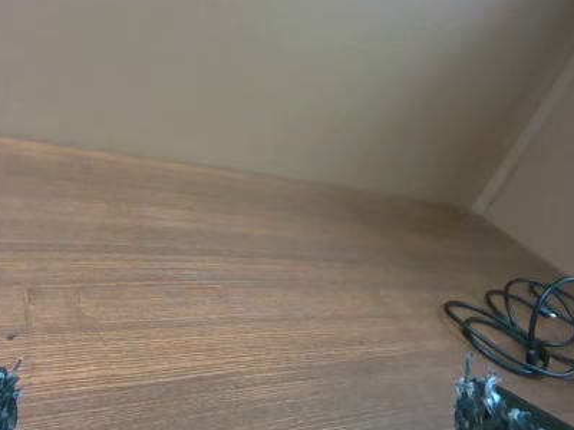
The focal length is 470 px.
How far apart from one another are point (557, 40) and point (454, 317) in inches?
26.52

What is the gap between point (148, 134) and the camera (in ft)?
2.056

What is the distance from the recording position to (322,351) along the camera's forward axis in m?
0.418

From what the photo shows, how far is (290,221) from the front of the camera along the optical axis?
643mm

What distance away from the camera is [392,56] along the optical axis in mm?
770

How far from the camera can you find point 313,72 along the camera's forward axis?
71.1 centimetres

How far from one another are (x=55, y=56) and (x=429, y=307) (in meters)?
0.535

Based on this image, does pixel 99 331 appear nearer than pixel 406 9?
Yes

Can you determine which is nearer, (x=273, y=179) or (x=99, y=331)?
(x=99, y=331)

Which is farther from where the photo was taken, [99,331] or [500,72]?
[500,72]

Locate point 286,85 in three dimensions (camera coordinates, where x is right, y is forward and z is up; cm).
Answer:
(-0.3, 69.8, 19.1)

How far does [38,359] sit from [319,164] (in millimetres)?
600

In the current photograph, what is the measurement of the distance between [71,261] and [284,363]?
202 millimetres

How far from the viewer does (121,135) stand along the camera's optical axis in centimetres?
60.7

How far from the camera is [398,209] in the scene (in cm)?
88.4

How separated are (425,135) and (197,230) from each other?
1.837 ft

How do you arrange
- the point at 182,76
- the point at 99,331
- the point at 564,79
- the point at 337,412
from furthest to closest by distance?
the point at 564,79, the point at 182,76, the point at 337,412, the point at 99,331

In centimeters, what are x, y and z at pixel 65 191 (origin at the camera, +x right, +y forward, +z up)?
(-23.6, 47.6, 2.5)

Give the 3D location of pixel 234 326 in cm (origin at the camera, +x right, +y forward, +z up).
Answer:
(-4.6, 39.9, -9.7)

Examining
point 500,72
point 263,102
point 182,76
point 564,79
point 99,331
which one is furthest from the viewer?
point 564,79

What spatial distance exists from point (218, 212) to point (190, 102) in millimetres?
169

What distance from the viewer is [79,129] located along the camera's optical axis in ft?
1.887

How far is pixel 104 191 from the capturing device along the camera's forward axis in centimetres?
51.0
